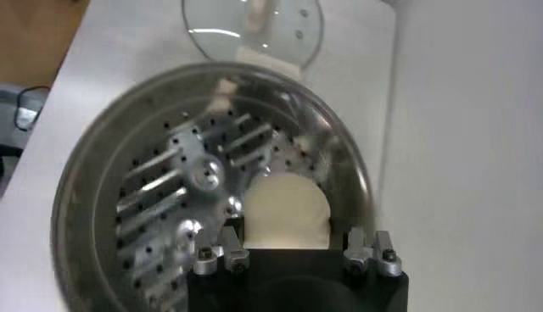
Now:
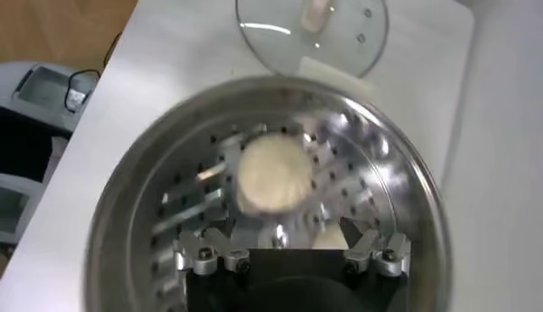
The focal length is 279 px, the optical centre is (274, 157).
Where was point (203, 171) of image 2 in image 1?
[159, 154]
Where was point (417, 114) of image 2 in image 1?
[355, 98]
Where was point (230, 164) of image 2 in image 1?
[184, 146]
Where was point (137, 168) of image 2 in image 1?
[96, 149]
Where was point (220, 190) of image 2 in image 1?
[176, 169]
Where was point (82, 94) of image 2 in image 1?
[33, 112]
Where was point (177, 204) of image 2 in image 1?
[138, 185]
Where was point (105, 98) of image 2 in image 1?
[60, 104]
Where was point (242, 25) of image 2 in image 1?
[190, 31]
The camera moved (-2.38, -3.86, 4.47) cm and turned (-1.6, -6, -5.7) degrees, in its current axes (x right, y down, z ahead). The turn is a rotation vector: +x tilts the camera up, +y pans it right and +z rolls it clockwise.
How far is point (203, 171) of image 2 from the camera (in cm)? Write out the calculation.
In image 1: (159, 154)
Lens distortion: small
Without the rotation = (159, 154) rotated by (1.6, 6, 5.7) degrees = (193, 137)
Shift in y = 137 − 171 = -34 px
Pixels from centre = 137 − 157 = -20 px
Depth = (focal length × move down − pixels from centre × move ahead) / shift = (279 × (-3.86) − (-20) × 4.47) / (-34) = (-1076.94 − (-89.4)) / (-34) = -987.54 / (-34) = 29.0 cm
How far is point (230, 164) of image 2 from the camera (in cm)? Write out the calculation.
In image 1: (184, 146)
Lens distortion: small
Without the rotation = (184, 146) rotated by (1.6, 6, 5.7) degrees = (217, 131)
Shift in y = 131 − 164 = -33 px
Pixels from centre = 131 − 157 = -26 px
Depth = (focal length × move down − pixels from centre × move ahead) / shift = (279 × (-3.86) − (-26) × 4.47) / (-33) = (-1076.94 − (-116.22)) / (-33) = -960.72 / (-33) = 29.1 cm
